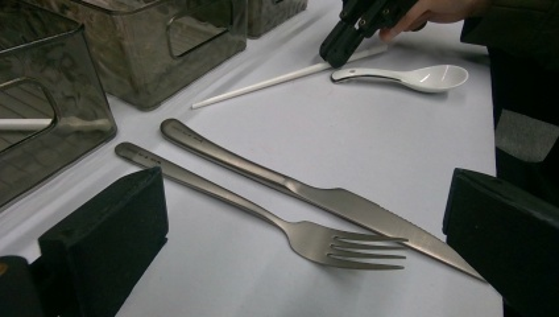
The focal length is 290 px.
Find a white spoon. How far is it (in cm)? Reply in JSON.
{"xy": [437, 78], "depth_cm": 29.9}
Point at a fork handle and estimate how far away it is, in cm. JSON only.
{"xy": [128, 151], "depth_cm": 19.7}
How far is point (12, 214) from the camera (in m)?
0.159
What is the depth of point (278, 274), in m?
0.152
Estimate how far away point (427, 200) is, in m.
0.197
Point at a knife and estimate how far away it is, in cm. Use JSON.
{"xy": [336, 201], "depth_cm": 18.4}
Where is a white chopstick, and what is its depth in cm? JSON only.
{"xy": [321, 66], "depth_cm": 29.8}
